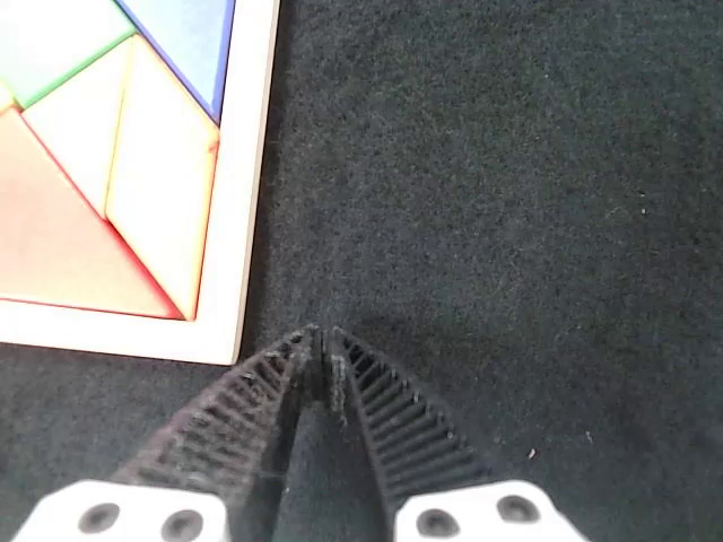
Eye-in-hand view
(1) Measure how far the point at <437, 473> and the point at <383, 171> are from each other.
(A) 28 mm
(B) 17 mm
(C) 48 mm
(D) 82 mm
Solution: (D) 82 mm
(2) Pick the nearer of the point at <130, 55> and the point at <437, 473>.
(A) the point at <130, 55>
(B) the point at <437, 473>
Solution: (B) the point at <437, 473>
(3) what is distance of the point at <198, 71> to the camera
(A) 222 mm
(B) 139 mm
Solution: (B) 139 mm
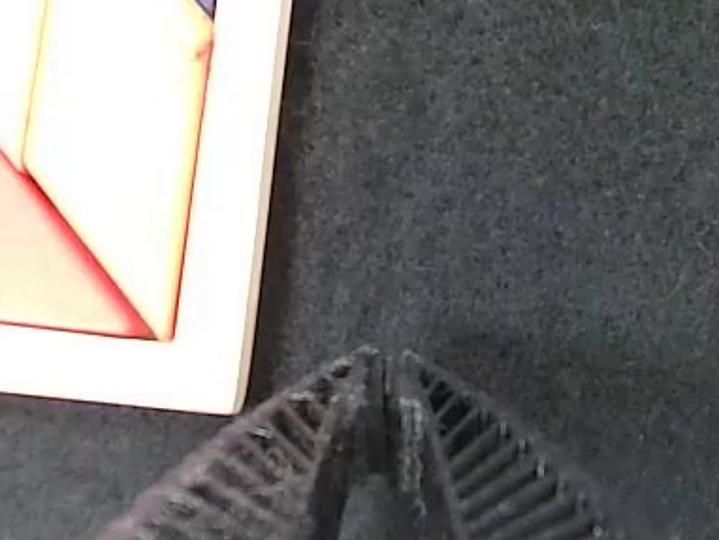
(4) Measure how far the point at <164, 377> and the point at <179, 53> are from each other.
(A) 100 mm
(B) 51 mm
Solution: (B) 51 mm
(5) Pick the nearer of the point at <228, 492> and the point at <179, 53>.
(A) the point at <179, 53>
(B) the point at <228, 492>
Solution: (B) the point at <228, 492>
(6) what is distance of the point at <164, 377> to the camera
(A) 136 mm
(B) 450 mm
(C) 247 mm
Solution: (A) 136 mm
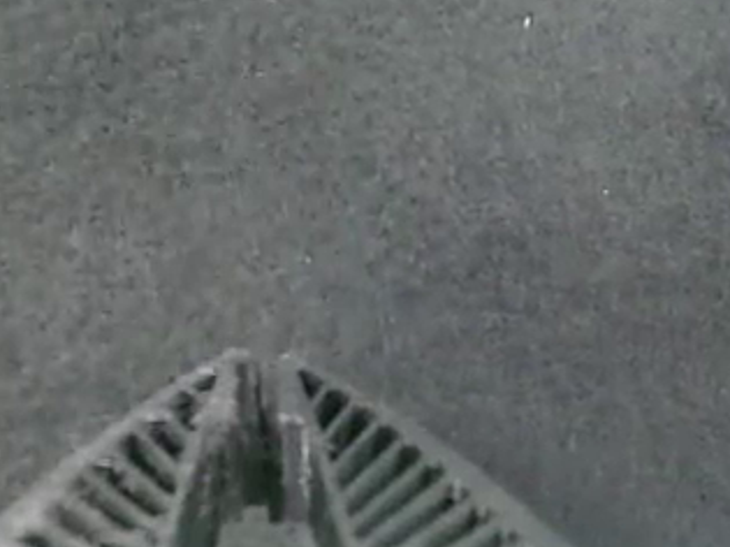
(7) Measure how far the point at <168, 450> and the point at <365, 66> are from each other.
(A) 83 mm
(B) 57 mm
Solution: (A) 83 mm
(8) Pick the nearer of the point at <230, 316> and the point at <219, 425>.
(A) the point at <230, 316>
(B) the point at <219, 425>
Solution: (B) the point at <219, 425>
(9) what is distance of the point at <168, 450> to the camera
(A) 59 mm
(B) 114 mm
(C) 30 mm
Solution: (B) 114 mm
